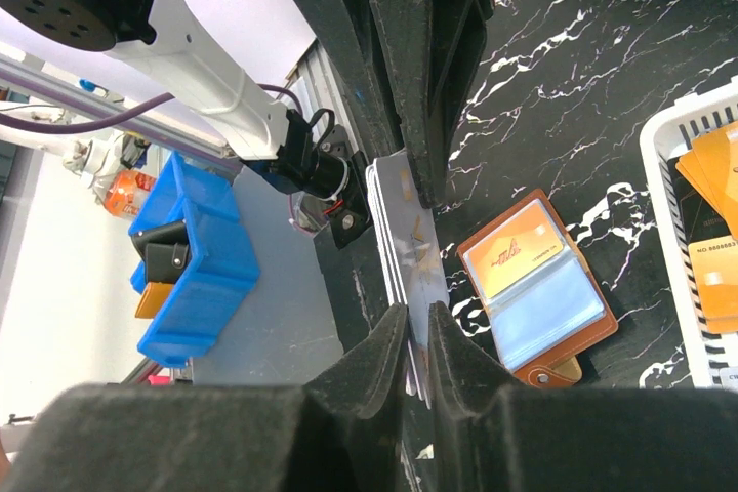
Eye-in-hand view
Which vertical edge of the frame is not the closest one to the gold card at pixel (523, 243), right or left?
Left

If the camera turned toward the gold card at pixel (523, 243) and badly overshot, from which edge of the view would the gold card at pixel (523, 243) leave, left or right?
Left

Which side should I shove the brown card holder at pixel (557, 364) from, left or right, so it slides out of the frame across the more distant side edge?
Right

